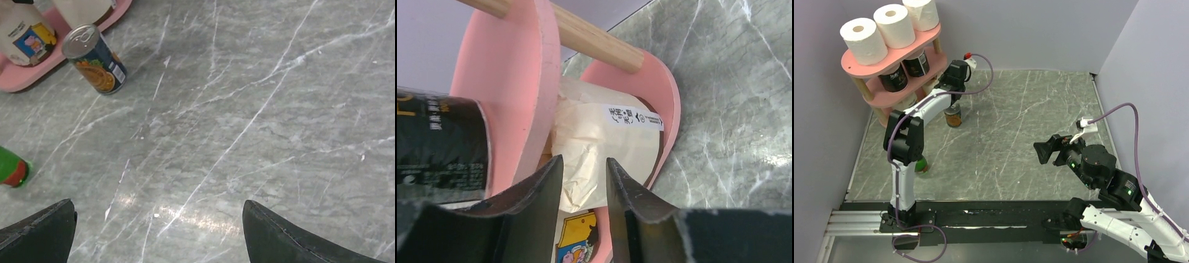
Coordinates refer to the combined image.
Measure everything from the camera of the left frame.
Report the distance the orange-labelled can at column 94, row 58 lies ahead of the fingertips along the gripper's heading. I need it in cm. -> roughly 39.5 cm
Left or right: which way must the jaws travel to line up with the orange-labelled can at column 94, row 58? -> left
